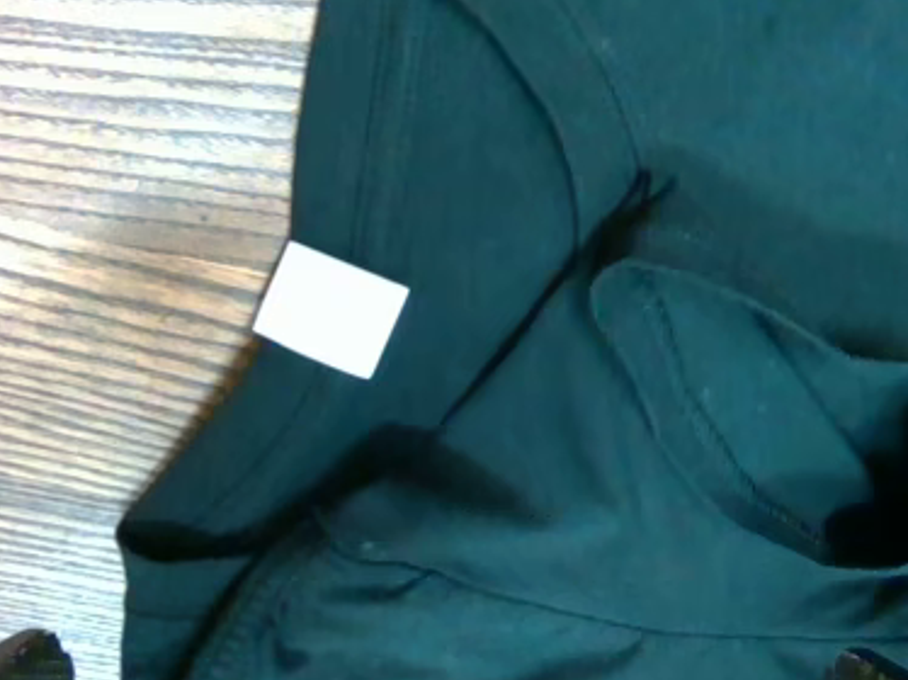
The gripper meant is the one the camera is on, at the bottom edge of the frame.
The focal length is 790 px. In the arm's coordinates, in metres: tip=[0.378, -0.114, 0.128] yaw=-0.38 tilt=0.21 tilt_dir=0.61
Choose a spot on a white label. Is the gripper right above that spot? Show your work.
White label: pixel (331, 307)
Where the gripper would land: (393, 383)
Gap right in the picture ≈ -0.017 m
Gap up in the picture ≈ 0.022 m
Picture right, in the arm's axes = (cos(yaw), sin(yaw)) = (cos(-0.38), sin(-0.38)) = (0.929, -0.371)
Picture up, in the arm's axes = (-sin(yaw), cos(yaw)) = (0.371, 0.929)
Move = gap right × picture right + gap up × picture up = -0.017 × (0.929, -0.371) + 0.022 × (0.371, 0.929) = (-0.008, 0.027) m
New position = tip + move = (0.378, -0.114) + (-0.008, 0.027) = (0.370, -0.087) m
Distance to move = √((-0.008)² + 0.027²) = 0.028 m
Lined up (within 0.02 m)? 0.028 ≥ 0.02, so no
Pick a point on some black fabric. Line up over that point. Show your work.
Black fabric: pixel (513, 564)
Where the gripper would land: (393, 383)
Gap right in the picture ≈ 0.035 m
Gap up in the picture ≈ -0.056 m
Picture right, in the arm's axes = (cos(yaw), sin(yaw)) = (cos(-0.38), sin(-0.38)) = (0.929, -0.371)
Picture up, in the arm's axes = (-sin(yaw), cos(yaw)) = (0.371, 0.929)
Move = gap right × picture right + gap up × picture up = 0.035 × (0.929, -0.371) + (-0.056) × (0.371, 0.929) = (0.012, -0.065) m
New position = tip + move = (0.378, -0.114) + (0.012, -0.065) = (0.390, -0.179) m
Distance to move = √(0.012² + (-0.065)²) = 0.066 m
Lined up before the move (within 0.02 m)? 0.066 ≥ 0.02, so no
